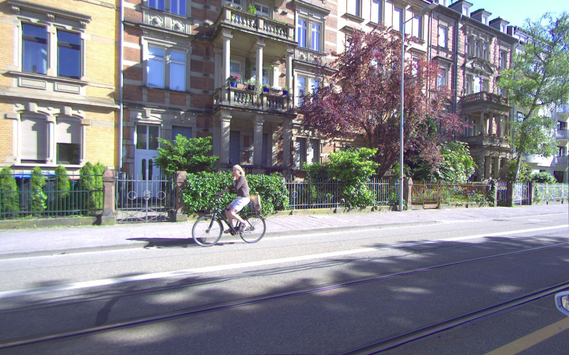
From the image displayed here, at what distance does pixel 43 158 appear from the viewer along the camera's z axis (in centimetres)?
1254

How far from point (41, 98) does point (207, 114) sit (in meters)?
6.90

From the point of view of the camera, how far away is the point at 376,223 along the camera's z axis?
32.7 ft

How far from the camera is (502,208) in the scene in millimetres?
15936

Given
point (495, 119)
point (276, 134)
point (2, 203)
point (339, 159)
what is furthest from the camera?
point (495, 119)

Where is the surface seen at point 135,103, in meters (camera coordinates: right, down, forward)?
(-7.30, -3.52, 14.10)

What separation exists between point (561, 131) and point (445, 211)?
102ft

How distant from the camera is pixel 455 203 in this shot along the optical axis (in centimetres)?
1620

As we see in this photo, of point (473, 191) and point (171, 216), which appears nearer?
point (171, 216)

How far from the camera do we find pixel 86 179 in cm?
862

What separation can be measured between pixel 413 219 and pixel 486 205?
30.9 feet

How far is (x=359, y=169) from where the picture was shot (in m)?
12.2

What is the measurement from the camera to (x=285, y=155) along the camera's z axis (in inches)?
617

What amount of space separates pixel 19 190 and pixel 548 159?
149 feet

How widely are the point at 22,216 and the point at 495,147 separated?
102ft

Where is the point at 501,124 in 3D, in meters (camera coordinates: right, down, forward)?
(21.62, -5.29, 29.40)

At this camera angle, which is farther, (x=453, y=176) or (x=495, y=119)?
(x=495, y=119)

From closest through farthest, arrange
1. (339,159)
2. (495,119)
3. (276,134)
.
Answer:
(339,159), (276,134), (495,119)

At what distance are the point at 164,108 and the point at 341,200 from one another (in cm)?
969

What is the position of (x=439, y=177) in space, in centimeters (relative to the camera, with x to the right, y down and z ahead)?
(984, -16, 1875)

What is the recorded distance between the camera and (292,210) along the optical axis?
1127 centimetres

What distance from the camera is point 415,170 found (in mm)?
21311

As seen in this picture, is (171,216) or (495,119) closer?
(171,216)
